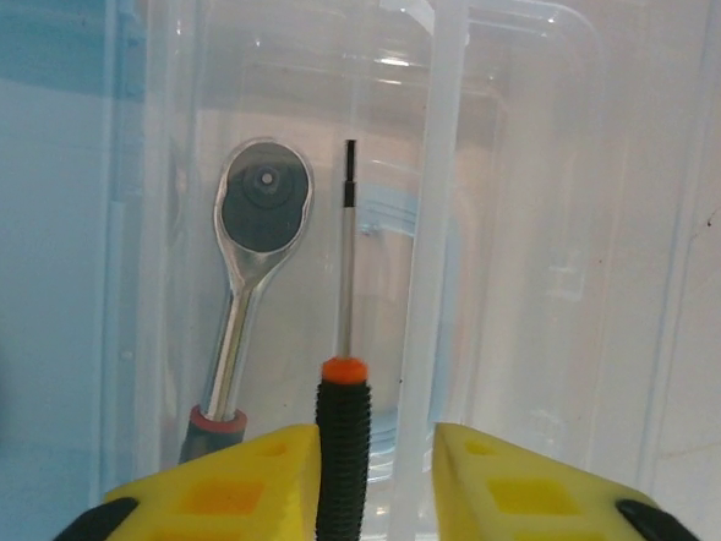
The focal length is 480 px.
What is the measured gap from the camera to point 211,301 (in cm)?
22.2

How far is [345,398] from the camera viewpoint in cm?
10.7

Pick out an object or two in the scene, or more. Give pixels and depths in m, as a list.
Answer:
- ratchet wrench [244, 301]: 0.142 m
- black-handled screwdriver [344, 460]: 0.106 m

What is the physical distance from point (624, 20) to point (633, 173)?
7.6 cm

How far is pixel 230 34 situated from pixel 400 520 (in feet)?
0.82

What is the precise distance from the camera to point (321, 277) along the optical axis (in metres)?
0.23

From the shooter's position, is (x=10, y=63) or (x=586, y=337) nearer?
(x=10, y=63)

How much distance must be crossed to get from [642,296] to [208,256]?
0.23m

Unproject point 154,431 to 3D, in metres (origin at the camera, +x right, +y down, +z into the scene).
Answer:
(-0.096, 0.075, 0.224)

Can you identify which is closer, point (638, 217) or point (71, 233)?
point (71, 233)

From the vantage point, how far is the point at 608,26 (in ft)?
0.78

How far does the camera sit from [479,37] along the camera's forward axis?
0.23m

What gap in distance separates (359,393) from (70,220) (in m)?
0.17

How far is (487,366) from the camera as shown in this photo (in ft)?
0.81

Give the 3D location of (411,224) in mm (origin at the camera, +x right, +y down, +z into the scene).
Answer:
(25, -22, 232)

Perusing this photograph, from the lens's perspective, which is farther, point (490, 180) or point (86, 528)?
point (490, 180)

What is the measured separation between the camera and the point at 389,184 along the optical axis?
0.751ft

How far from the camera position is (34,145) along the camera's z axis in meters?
0.20
